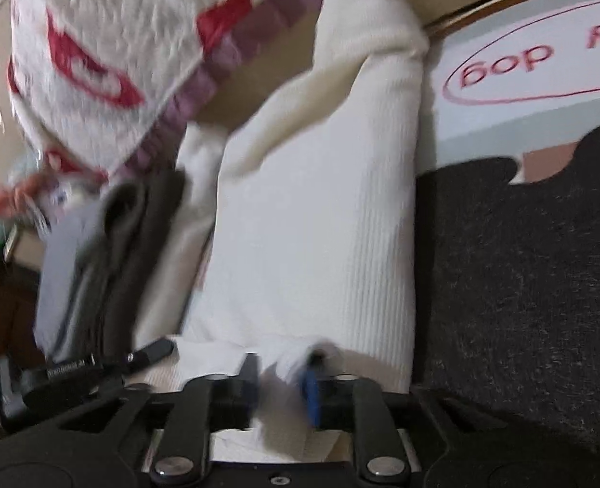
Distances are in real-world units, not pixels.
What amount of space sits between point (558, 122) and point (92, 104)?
750 millimetres

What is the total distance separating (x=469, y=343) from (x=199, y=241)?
1.338 feet

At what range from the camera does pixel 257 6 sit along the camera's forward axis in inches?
13.03

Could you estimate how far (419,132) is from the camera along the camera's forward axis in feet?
0.82

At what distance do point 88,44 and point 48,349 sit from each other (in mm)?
443

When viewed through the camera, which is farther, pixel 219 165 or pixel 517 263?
pixel 219 165

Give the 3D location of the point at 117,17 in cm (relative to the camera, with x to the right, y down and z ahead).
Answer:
(-24.0, -31.8, 37.0)

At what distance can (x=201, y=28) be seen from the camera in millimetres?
374

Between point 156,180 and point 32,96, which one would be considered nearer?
point 156,180

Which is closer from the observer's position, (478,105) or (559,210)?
(559,210)

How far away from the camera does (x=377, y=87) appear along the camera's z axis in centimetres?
25.1

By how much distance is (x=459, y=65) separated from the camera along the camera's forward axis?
24.7 cm

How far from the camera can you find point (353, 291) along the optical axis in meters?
0.18

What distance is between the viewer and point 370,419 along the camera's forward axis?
71mm

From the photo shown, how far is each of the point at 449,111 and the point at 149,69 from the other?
0.41 metres

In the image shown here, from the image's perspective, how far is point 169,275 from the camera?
0.46 metres

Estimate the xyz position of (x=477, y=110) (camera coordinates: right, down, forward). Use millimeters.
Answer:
(124, -95, 214)

